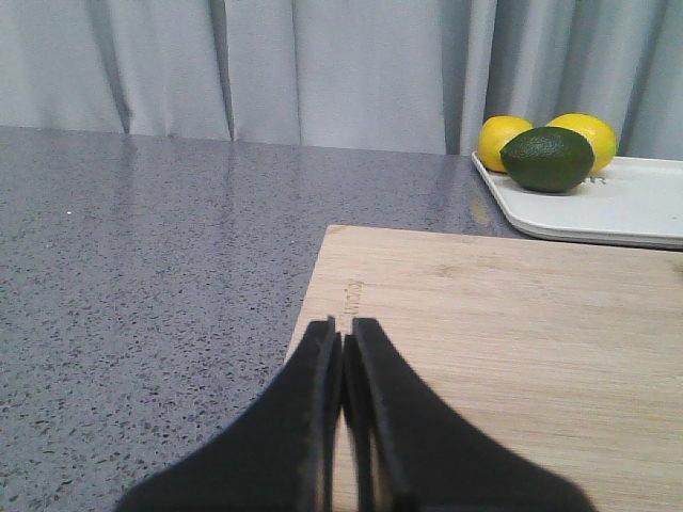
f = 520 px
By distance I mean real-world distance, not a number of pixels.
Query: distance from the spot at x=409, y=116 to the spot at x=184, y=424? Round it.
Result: About 20 inches.
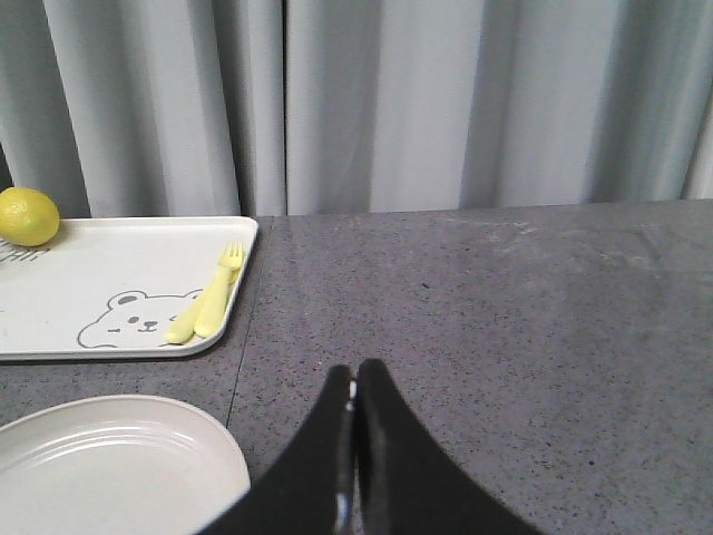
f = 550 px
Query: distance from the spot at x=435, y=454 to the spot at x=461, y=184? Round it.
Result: About 27 inches.
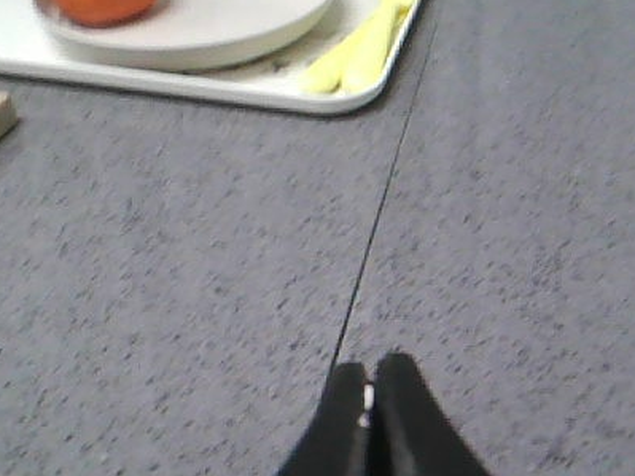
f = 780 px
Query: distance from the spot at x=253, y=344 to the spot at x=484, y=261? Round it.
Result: About 4 inches.
